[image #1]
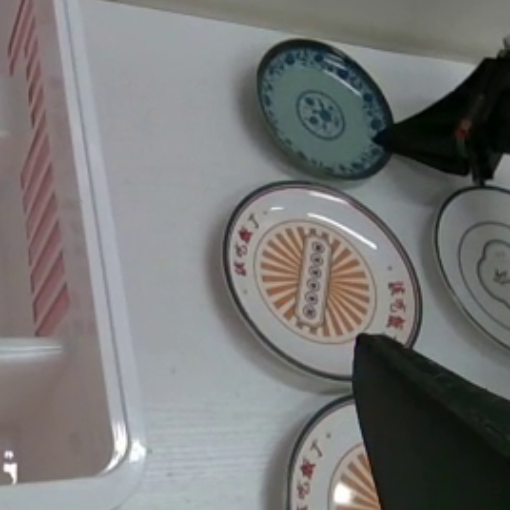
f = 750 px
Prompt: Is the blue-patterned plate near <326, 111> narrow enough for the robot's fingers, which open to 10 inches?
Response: yep

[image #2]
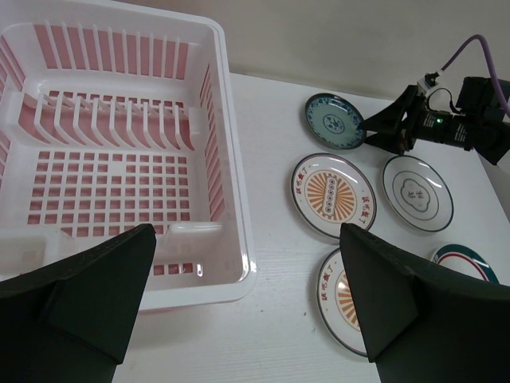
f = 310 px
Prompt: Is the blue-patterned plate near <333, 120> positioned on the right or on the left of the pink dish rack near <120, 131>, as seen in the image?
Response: right

